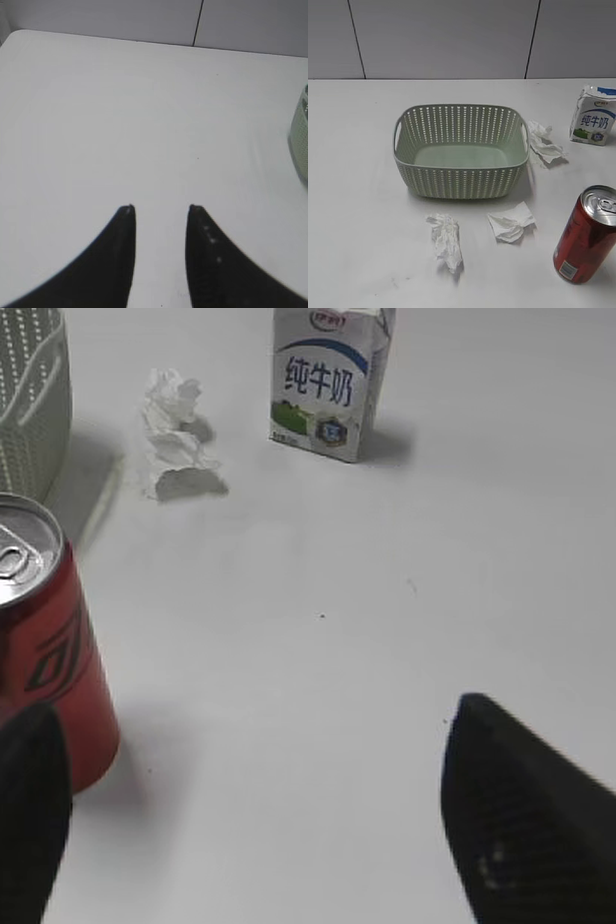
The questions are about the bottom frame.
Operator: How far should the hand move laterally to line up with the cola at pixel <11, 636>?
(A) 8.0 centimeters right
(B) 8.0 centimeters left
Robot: (B) 8.0 centimeters left
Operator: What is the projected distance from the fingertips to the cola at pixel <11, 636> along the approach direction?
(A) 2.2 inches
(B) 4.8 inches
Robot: (B) 4.8 inches
